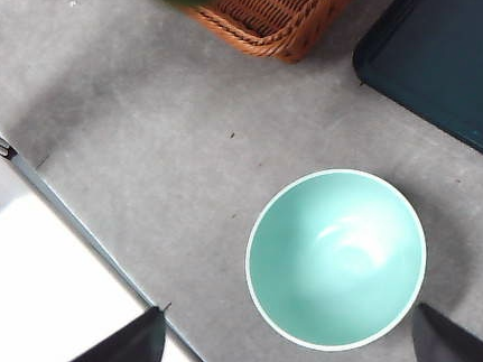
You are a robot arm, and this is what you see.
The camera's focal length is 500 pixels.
lateral offset of the pale green bowl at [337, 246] from the gripper fingers? Answer in cm. Count left as positive. Answer: -3.8
up or down in the picture so the gripper points at the basket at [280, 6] Answer: up
What forward distance along the approach axis separates the fingertips from the basket? Answer in cm. Answer: 40.7
What is the forward (approach-axis) distance from the jaw tips to the pale green bowl? Answer in cm. Answer: 24.1
Where does the basket sit laterally compared with the fingertips? Answer in cm. Count left as positive. Answer: +0.7
